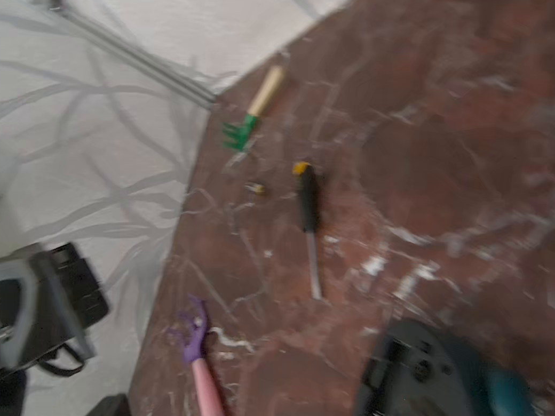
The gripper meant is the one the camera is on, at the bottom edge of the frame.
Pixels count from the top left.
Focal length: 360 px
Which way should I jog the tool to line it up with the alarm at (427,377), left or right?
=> Pretty sure it's right.
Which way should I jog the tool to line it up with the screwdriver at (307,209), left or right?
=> Pretty sure it's right.
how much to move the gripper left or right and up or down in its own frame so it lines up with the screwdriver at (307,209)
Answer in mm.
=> Shift 49 mm to the right and 103 mm down.
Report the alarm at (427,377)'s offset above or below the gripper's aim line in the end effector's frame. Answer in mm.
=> For the arm to point straight at the alarm at (427,377), its up/down shift in gripper coordinates is 95 mm down.
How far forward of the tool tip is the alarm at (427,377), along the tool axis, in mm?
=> The alarm at (427,377): 89 mm.
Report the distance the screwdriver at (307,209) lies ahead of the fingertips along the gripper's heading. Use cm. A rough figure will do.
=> Approximately 31 cm.
